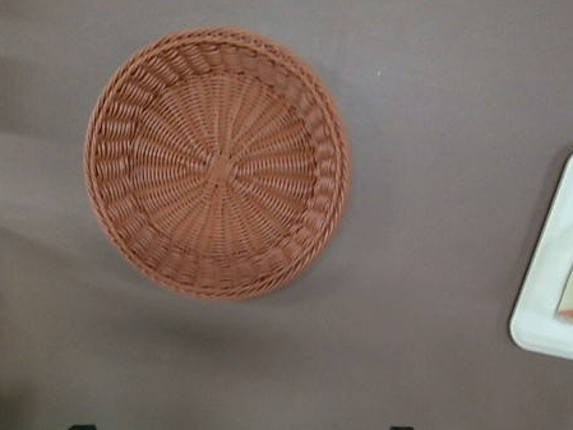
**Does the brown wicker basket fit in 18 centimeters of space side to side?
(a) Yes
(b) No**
b

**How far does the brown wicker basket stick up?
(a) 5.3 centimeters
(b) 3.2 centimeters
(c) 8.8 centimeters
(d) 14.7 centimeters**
a

